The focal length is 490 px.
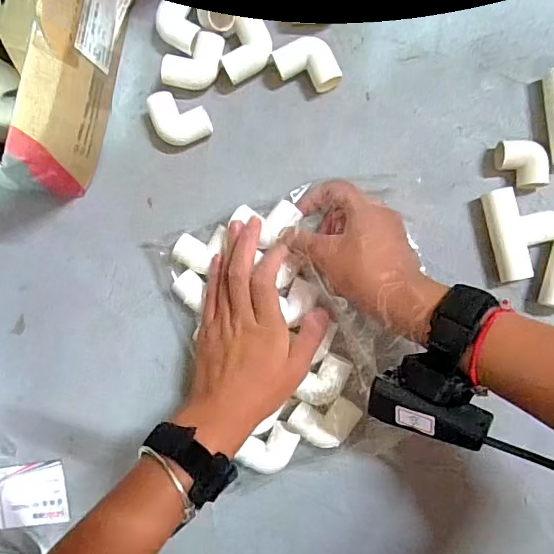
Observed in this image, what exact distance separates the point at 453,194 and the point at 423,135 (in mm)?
55

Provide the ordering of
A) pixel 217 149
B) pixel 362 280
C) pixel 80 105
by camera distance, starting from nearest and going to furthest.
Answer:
1. pixel 362 280
2. pixel 80 105
3. pixel 217 149

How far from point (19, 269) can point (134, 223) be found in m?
0.119

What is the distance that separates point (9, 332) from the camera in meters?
0.452

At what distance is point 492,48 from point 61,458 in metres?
0.513

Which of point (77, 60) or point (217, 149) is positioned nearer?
point (77, 60)

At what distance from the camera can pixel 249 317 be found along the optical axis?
1.191 feet

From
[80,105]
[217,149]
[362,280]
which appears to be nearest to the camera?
[362,280]

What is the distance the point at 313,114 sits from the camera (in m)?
0.418

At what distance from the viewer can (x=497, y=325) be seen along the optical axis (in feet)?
0.911

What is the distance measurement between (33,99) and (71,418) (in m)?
0.273

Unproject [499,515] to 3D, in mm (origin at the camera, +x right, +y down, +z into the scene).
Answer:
(182, 195, 404)

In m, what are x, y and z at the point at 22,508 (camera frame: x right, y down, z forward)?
(-0.234, 0.213, 0.454)

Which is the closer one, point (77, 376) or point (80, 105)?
point (80, 105)

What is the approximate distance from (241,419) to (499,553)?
246 mm

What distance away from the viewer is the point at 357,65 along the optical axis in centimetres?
41.3

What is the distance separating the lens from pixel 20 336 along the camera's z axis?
45.2cm

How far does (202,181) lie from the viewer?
0.433 meters

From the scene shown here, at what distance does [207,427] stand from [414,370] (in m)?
0.153

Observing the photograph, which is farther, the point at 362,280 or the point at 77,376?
the point at 77,376

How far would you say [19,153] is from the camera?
0.336m

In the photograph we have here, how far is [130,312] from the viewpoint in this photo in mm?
443

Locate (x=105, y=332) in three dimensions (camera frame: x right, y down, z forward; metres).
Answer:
(-0.155, 0.050, 0.446)
